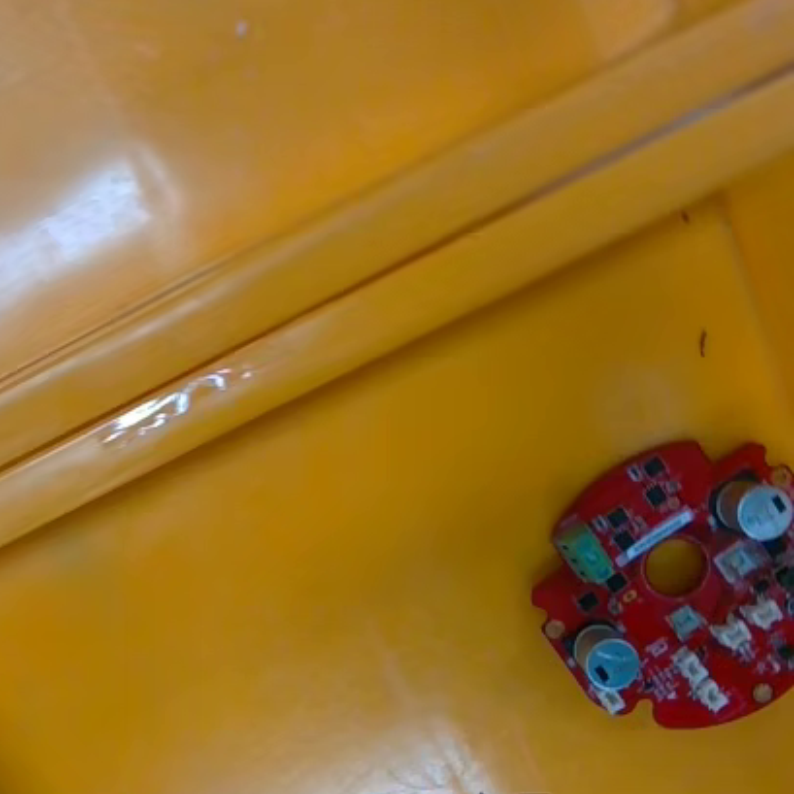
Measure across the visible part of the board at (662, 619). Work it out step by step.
Physical size ≈ 9.0 cm
Edges: (662, 447), (662, 725)
Size in the image = 725 − 447 = 278 px
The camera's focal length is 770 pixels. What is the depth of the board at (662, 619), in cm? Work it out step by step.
Depth = focal length × physical size ÷ size in the image = 770 × 9.0 ÷ 278 = 24.9 cm
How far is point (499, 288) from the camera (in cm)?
16.3
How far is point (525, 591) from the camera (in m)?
0.25
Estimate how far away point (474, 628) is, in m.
0.25
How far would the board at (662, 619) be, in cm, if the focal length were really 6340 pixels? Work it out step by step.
Depth = focal length × physical size ÷ size in the image = 6340 × 9.0 ÷ 278 = 205.3 cm
